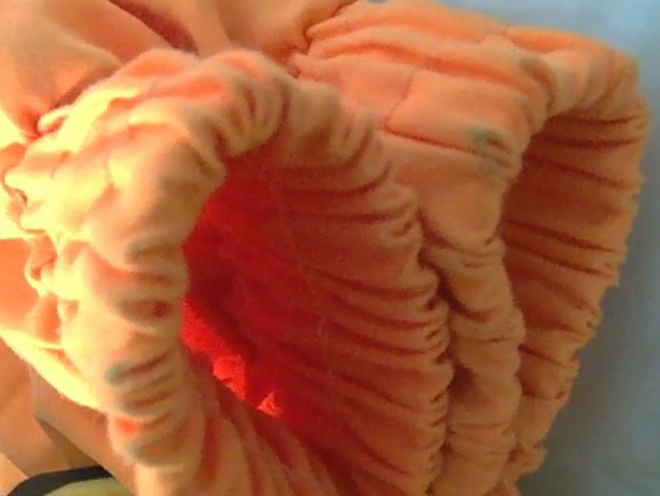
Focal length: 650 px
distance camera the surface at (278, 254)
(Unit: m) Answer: Maybe 0.065 metres.
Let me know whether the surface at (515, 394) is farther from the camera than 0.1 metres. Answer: No.
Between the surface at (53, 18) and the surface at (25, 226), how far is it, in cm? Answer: I get 2.7 centimetres.
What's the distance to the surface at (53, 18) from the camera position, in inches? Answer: Depth: 3.1 inches.
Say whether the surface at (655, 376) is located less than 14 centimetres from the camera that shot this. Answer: Yes.
